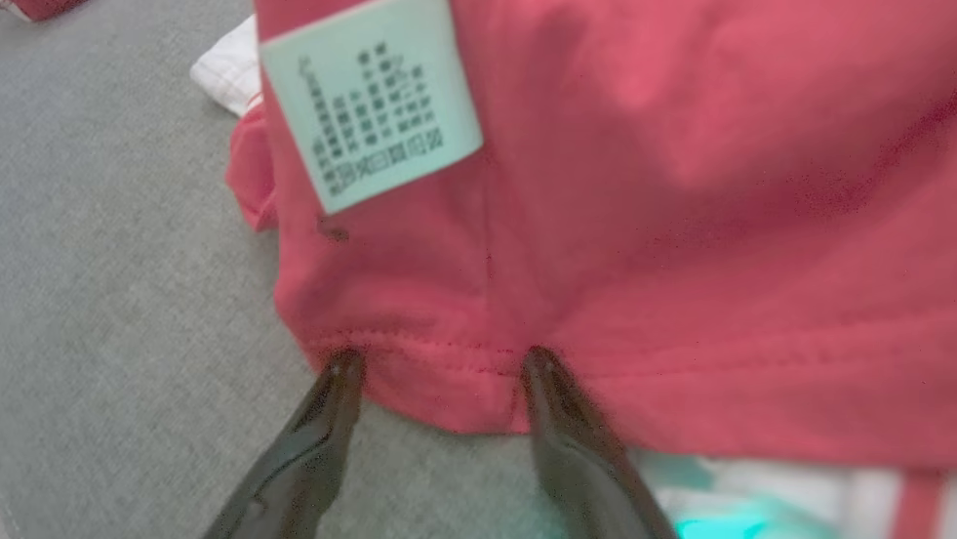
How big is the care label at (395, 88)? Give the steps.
Physical size ≈ 2.9 cm
Opposite edges: (290, 132), (461, 62)
Size in the image = sqrt((461 - 290)^2 + (132 - 62)^2) = 185 px
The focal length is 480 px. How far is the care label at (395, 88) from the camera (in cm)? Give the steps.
Distance = focal length * physical size / size in the image = 480 * 2.9 / 185 = 7.5 cm
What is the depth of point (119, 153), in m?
0.187
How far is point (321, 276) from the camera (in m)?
0.088
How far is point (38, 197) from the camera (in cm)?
19.4
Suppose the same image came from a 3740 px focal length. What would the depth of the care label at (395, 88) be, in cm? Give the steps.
Distance = focal length * physical size / size in the image = 3740 * 2.9 / 185 = 58.6 cm
